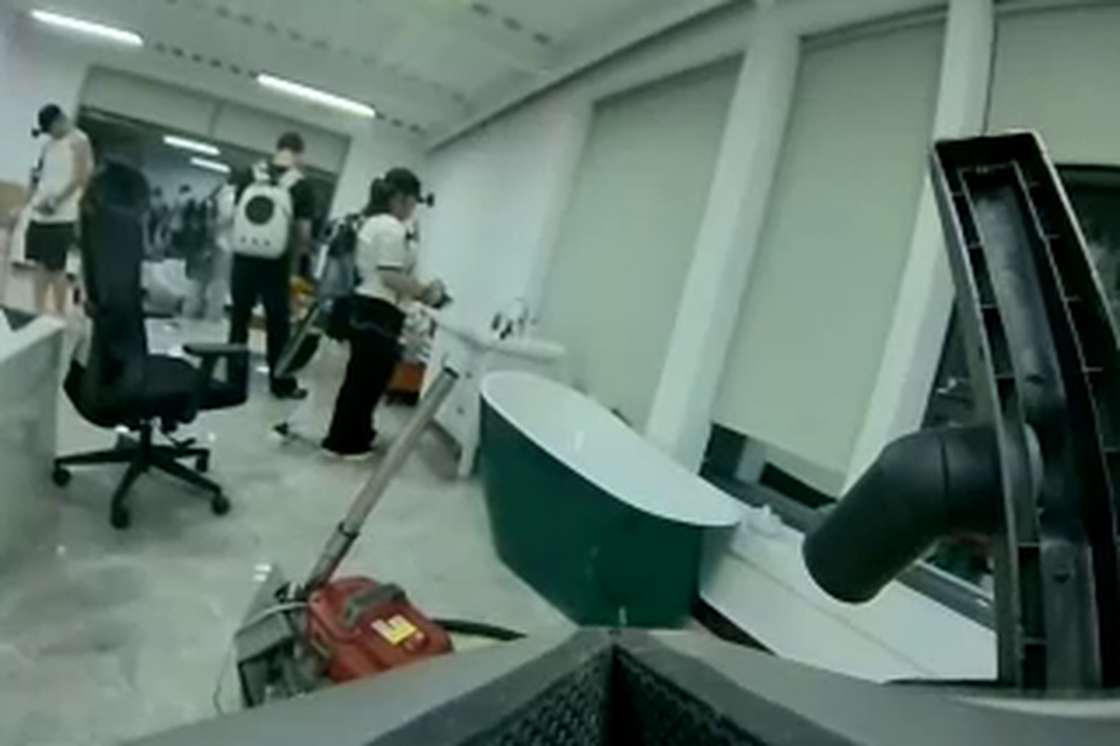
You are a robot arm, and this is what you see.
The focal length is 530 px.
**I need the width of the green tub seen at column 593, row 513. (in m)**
Approx. 0.970 metres

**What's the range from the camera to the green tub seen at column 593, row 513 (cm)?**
Approx. 165.6 centimetres

